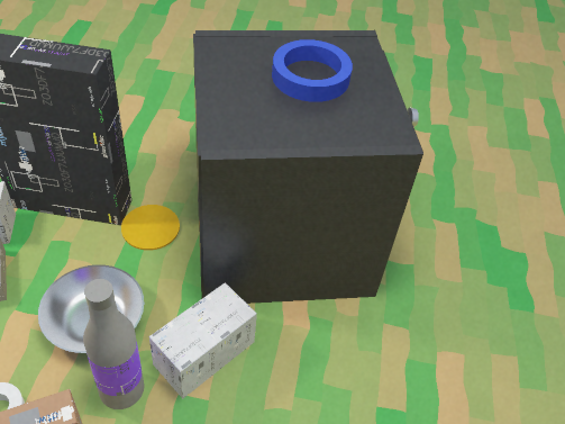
1. Quick check: how far is the coaster seen at (x=149, y=227) from the point at (x=325, y=369) (inches)? Digits only.
14.4
2. Find the depth of the coaster seen at (x=149, y=227). Measure in inches. Digits only.
40.4
3. Tell me the distance from the viewpoint to the bowl seen at (x=72, y=309). Measure in inches. Digits only.
36.0
4. Which one's nearer, the point at (x=40, y=213) or the point at (x=325, y=369)?
point at (x=325, y=369)
